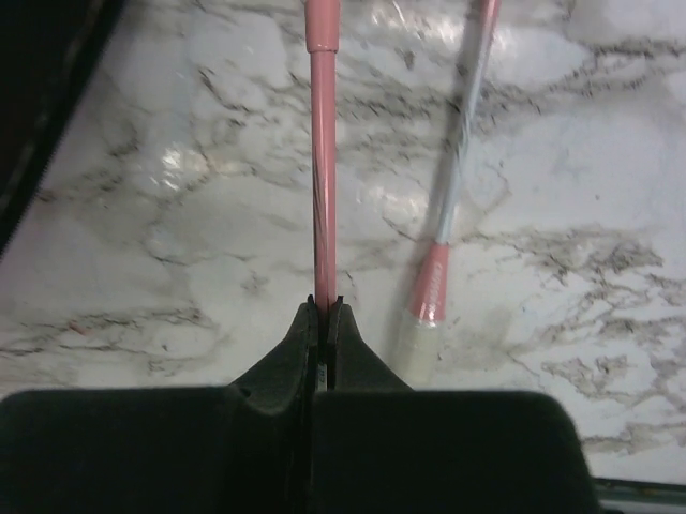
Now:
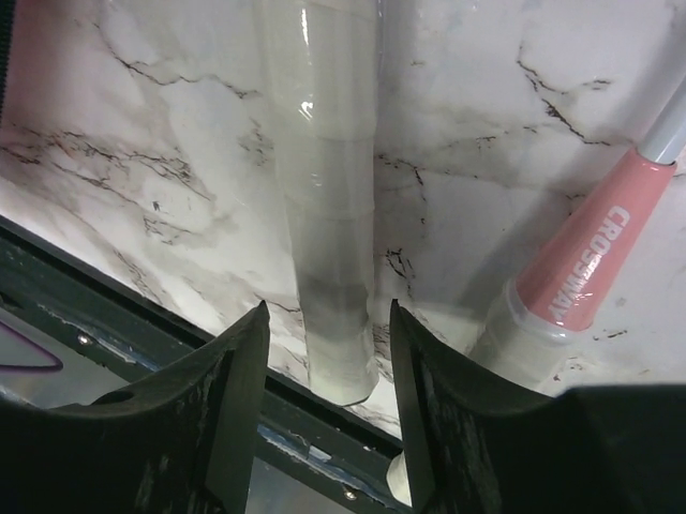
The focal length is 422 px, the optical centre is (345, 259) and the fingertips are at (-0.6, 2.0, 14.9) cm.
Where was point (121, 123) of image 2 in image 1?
[145, 296]
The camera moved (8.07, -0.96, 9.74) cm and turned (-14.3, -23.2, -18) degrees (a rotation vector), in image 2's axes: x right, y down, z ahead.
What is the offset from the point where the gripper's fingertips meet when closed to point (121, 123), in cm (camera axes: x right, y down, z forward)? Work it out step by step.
Match in image 1: (145, 296)
Lens distortion: small
Without the rotation = (145, 296) rotated by (14.3, 23.2, 18) degrees = (340, 158)
Disparity in x = 340 - 121 = 219 px
Pixels from centre = 340 - 345 = -5 px
Depth = (focal length · move right - pixels from centre · move ahead) / disparity = (422 · 8.07 - (-5) · 9.74) / 219 = (3405.54 - (-48.7)) / 219 = 3454.24 / 219 = 15.8 cm
Right of the camera = (x - centre x) · depth / focal length = (121 - 345) · 15.8 / 422 = -8.4 cm
Down from the camera = (y - centre y) · depth / focal length = (123 - 259) · 15.8 / 422 = -5.1 cm
From the fingertips = (right, down, depth) - fingertips = (-8.4, -5.1, 15.8) - (-0.6, 2.0, 14.9) = (-7.8, -7.1, 0.9) cm
Between the fingers? no
